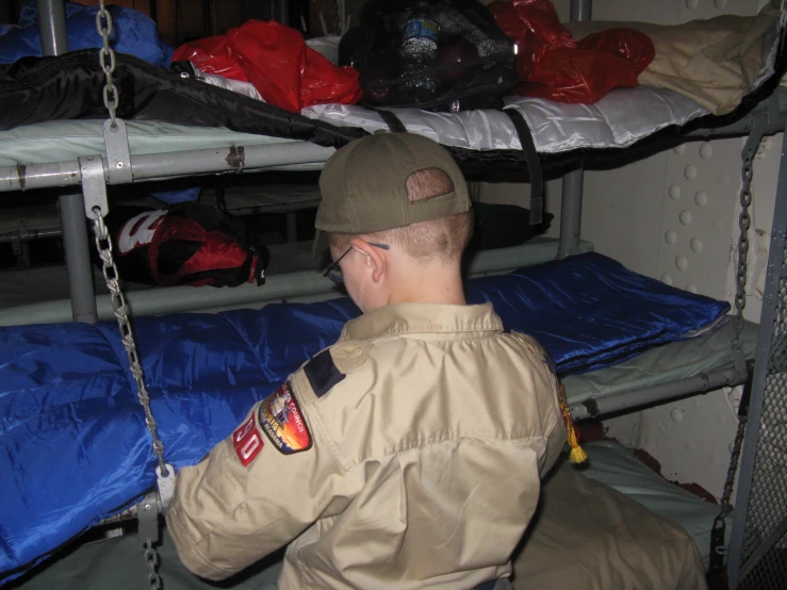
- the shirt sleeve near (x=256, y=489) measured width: 0.16 meters
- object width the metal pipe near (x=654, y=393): 0.03 meters
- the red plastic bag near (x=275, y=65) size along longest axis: 0.33 meters
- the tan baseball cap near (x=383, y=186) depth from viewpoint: 1.16 meters
